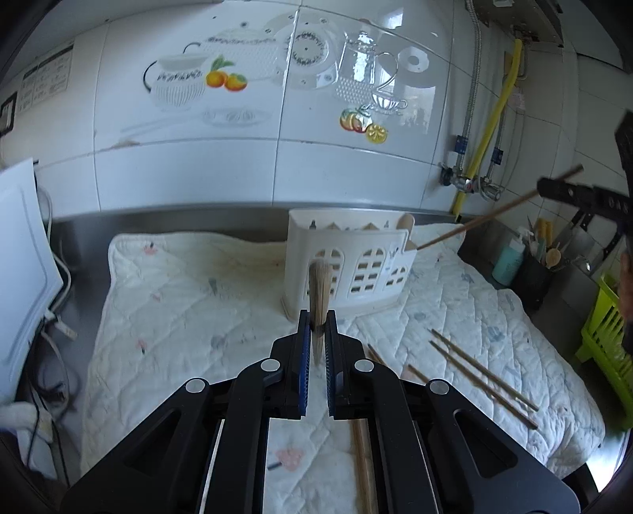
(1) If I'm looking through this camera, how far away is the surface at (219, 73)? Give it in mm.
Solution: 267
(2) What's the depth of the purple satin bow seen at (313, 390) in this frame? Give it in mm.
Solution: Can't see any purple satin bow
(3) What distance separates the white plastic utensil holder from the camera? Give it in mm.
Solution: 305
(4) Give a pixel on a white quilted mat, and its distance along the optical axis in mm.
Solution: (197, 316), 303 millimeters
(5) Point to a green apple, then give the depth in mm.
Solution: Green apple not found
